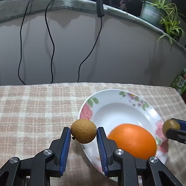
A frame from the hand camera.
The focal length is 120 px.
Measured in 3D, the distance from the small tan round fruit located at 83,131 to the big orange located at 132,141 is 6.1 cm.
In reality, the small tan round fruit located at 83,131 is 2.8 cm wide.
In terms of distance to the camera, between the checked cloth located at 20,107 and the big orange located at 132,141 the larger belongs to the checked cloth.
